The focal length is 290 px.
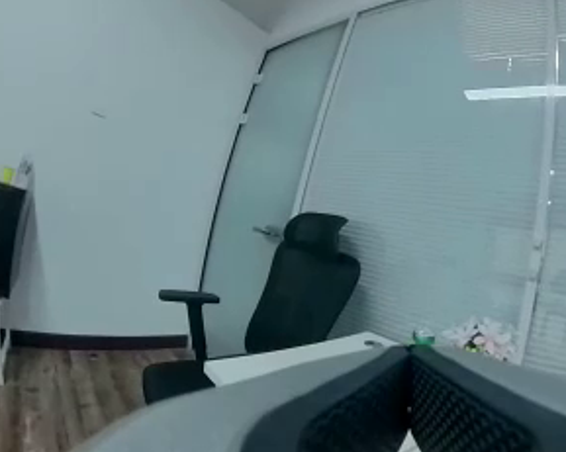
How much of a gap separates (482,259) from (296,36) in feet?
6.44

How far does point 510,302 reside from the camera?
70.9cm

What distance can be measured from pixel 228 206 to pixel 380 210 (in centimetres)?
127.6

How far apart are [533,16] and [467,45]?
0.31 metres

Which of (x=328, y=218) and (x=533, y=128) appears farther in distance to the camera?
(x=328, y=218)

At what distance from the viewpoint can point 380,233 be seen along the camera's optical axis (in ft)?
3.74

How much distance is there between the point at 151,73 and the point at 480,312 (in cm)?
226.4

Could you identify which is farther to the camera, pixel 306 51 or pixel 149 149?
pixel 149 149

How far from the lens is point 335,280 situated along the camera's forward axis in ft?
3.60

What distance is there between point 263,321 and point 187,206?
3.929 ft

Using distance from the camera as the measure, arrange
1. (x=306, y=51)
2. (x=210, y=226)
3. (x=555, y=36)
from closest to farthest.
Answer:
(x=555, y=36), (x=306, y=51), (x=210, y=226)

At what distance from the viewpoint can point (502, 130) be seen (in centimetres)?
78.9

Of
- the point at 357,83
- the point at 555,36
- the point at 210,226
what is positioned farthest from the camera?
the point at 210,226

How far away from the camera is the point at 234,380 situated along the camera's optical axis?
613mm

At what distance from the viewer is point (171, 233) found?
85.83 inches

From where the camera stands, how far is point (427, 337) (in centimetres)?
70.6

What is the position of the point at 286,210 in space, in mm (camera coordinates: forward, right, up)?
(1627, 19, 83)

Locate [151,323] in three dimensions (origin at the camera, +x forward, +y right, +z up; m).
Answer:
(2.175, -0.949, -0.674)

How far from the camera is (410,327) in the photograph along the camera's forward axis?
0.97 metres

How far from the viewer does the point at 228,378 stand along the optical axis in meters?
0.62

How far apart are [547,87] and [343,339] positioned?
1132 mm

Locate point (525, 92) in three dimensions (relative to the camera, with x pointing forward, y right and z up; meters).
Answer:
(0.729, 0.807, 0.483)

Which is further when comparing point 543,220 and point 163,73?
point 163,73
